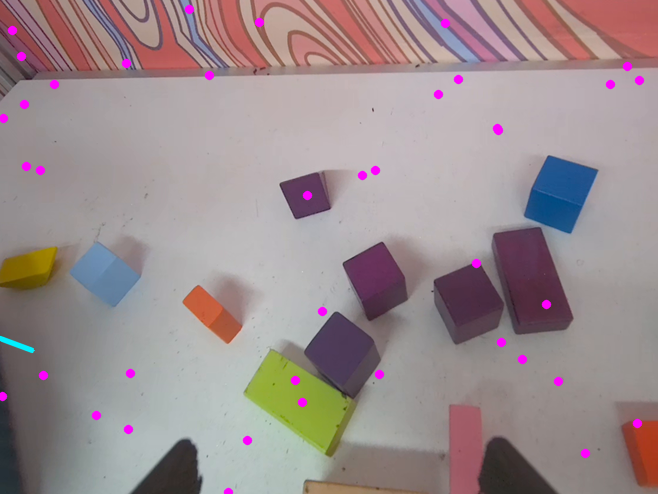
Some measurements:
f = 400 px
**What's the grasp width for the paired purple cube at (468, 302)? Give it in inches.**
1.3 inches

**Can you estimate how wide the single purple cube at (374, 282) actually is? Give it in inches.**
1.2 inches

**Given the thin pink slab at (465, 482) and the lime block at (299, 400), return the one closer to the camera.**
the thin pink slab

